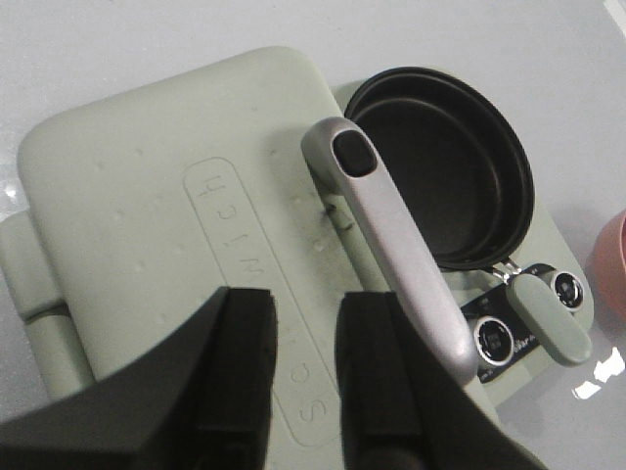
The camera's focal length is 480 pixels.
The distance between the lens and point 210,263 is 230 mm.
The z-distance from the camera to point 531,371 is 342 mm.
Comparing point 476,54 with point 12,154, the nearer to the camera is point 12,154.
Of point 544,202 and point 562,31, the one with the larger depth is point 562,31.
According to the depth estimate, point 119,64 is 378 mm from the camera.
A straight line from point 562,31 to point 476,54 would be 165 mm long.
